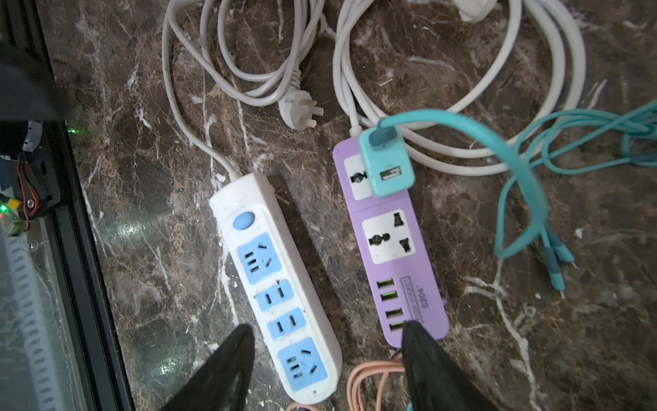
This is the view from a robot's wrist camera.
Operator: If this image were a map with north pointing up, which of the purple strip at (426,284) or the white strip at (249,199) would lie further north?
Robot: the white strip
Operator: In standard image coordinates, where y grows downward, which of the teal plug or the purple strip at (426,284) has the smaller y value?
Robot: the teal plug
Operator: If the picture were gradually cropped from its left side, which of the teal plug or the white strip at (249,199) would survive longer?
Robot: the teal plug
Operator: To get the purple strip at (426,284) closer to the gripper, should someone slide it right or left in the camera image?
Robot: left
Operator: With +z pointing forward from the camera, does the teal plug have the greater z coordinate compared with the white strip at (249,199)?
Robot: no
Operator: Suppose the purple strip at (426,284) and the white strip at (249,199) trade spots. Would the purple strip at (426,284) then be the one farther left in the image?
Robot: yes
